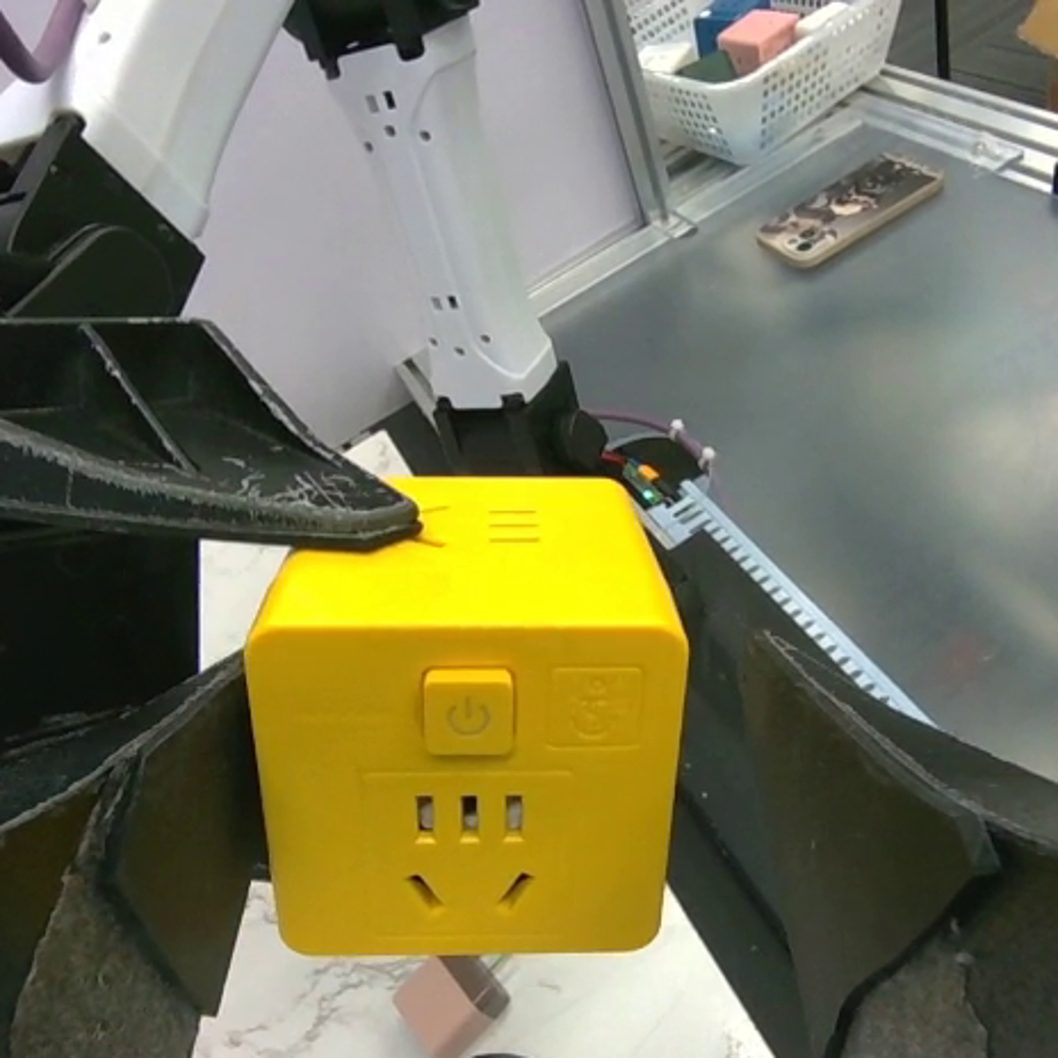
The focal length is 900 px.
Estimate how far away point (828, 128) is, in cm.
85.8
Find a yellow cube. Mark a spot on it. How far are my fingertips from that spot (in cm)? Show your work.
Where the fingertips would meet: pixel (509, 662), depth ≈ 14.9 cm
Yellow cube: pixel (468, 685), depth ≈ 11.5 cm
Ahead = object depth − fingertip depth = 11.5 − 14.9 = -3.4 cm
Right of the fingertips ≈ -0.5 cm
Down from the fingertips ≈ -0.1 cm
Total distance = √(ahead² + right² + down²) = √((-3.4)² + (-0.5)² + (-0.1)²) = 3.4 cm
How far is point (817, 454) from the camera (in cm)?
61.0
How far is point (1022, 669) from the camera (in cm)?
47.0
